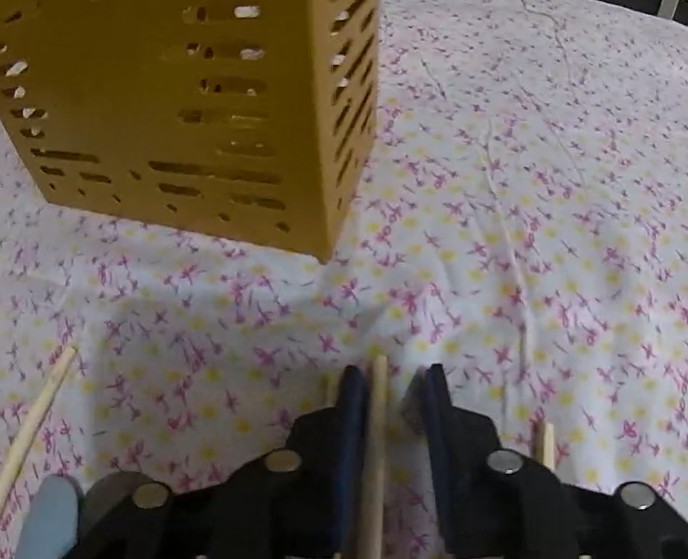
[request] Give me the depth of the spot at pixel (x=267, y=344).
[reply] 13.3 cm
[request] Give me the depth of the spot at pixel (x=675, y=199).
[reply] 15.9 cm
[request] Give me the depth of the spot at pixel (x=611, y=282).
[reply] 13.7 cm
[request] Give me the depth of the spot at pixel (x=632, y=243).
[reply] 14.6 cm
[request] Give me the depth of the spot at pixel (x=235, y=244).
[reply] 15.6 cm
